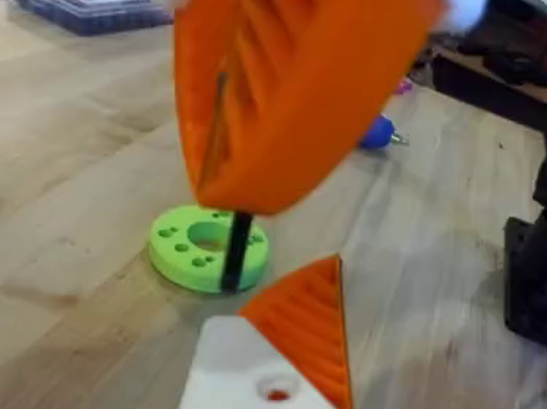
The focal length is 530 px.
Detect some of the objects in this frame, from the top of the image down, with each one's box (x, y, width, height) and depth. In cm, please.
- blue screwdriver: [358, 116, 51, 34], 63.3 cm
- green plastic ring: [148, 205, 120, 88], 38.3 cm

